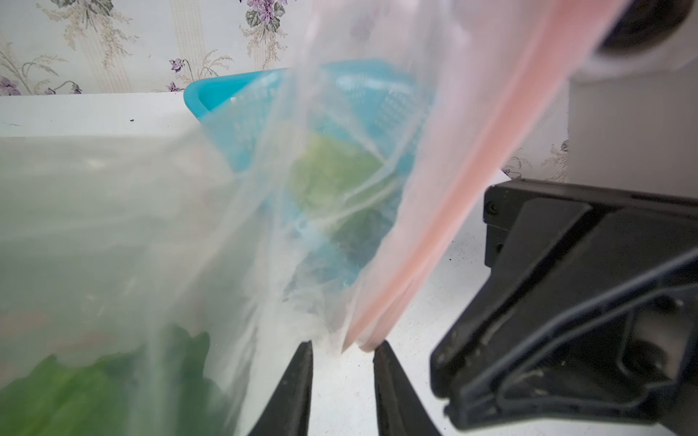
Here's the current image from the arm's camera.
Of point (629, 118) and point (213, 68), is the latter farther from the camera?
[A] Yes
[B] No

[A]

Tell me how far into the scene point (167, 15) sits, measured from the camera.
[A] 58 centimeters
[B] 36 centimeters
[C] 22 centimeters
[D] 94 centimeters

[B]

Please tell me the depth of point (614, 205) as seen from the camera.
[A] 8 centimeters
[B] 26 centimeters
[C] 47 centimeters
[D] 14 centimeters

[A]

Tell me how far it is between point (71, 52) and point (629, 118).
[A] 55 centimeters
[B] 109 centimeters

[A]

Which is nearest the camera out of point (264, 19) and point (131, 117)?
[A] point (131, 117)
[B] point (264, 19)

[A]

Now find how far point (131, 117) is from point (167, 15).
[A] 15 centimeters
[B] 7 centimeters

[A]

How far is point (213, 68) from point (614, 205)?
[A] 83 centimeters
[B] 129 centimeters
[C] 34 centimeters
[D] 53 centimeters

[D]

